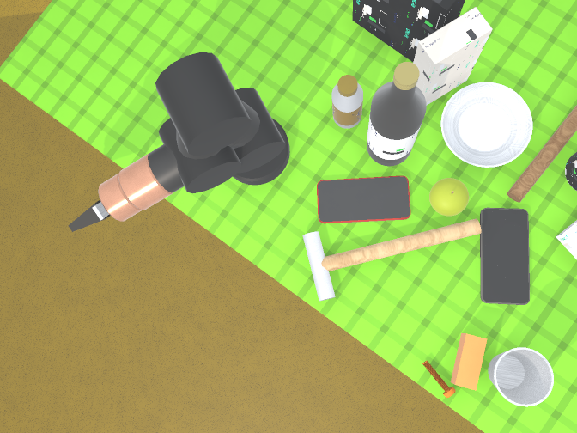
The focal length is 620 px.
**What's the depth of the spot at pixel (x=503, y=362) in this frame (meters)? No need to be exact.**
0.97 metres.

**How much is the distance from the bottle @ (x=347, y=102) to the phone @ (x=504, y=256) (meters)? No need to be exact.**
0.35 metres.

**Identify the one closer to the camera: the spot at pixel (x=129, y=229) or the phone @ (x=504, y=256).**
The phone @ (x=504, y=256).

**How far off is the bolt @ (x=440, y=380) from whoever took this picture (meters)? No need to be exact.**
0.96 metres.

